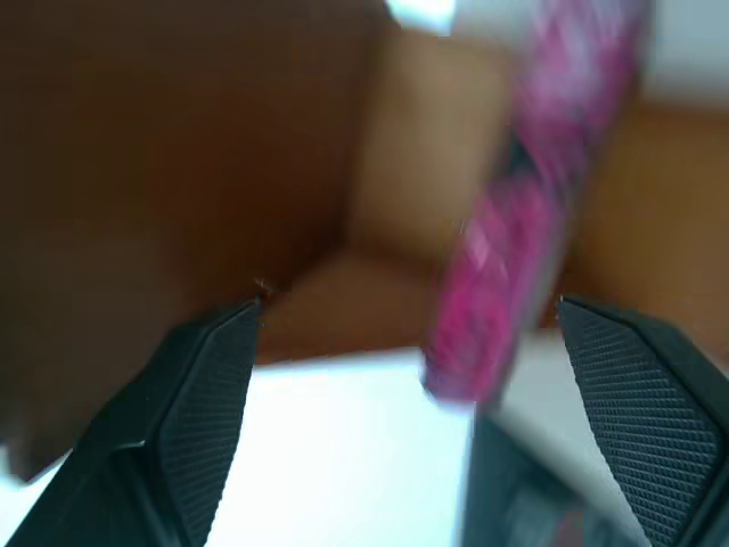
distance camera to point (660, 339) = 76 millimetres
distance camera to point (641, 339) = 76 millimetres
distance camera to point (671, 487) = 68 millimetres
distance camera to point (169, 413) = 63 millimetres
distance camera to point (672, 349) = 73 millimetres
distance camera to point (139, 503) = 61 millimetres
